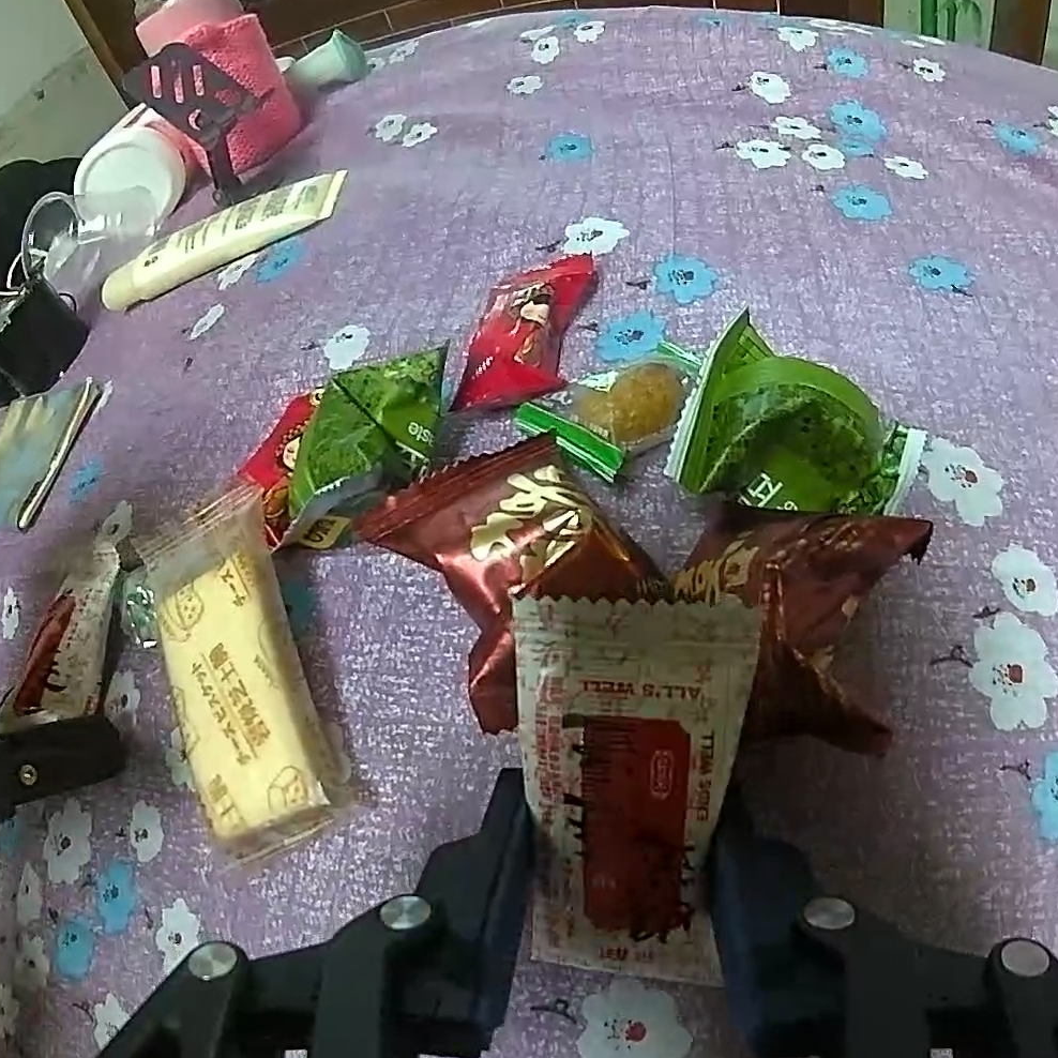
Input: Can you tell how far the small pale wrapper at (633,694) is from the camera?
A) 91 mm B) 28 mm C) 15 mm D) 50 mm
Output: A)
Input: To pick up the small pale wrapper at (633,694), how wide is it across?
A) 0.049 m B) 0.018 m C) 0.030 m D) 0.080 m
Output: C)
